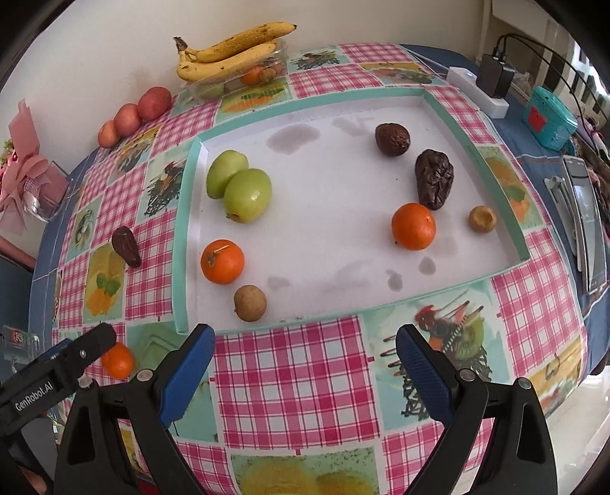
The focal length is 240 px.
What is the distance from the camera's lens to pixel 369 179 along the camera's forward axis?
0.643 feet

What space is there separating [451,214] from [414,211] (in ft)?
0.18

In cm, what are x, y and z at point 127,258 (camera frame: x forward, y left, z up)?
(20.4, 19.3, 0.3)

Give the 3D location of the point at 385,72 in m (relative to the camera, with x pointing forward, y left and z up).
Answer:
(0.259, -0.127, 0.296)

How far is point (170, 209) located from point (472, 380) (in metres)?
0.30

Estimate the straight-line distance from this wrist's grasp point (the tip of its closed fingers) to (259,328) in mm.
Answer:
46

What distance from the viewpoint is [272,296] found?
17.8 cm

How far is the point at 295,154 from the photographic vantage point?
221 millimetres

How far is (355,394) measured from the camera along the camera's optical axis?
0.14 metres

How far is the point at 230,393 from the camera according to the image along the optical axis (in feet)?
0.51

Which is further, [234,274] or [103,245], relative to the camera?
[103,245]

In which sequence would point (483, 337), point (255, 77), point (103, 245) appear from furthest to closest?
point (255, 77)
point (103, 245)
point (483, 337)

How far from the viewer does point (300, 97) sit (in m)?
0.25

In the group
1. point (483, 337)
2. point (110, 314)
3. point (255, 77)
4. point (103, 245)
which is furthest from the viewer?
point (255, 77)

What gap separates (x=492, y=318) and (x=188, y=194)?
299 millimetres

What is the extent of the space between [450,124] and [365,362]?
248 millimetres

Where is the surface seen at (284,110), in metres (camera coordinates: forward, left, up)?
(0.224, 0.022, 0.171)

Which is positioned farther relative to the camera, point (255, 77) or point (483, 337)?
point (255, 77)

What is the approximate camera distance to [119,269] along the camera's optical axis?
0.22 m

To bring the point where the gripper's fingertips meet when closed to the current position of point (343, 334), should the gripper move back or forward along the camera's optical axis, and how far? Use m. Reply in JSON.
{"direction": "forward", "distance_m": 0.031}

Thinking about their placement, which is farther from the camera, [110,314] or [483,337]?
[110,314]

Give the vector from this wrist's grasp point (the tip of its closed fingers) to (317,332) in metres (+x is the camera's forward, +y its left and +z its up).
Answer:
(0.035, -0.008, -0.015)

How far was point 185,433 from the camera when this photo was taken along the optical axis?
0.479 feet

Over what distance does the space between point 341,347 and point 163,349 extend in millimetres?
161

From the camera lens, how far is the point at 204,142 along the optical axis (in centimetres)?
24.0

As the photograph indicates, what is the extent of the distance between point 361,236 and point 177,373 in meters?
0.16

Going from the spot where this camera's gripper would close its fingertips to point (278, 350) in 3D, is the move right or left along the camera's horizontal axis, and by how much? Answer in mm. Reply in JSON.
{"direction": "left", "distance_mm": 20}
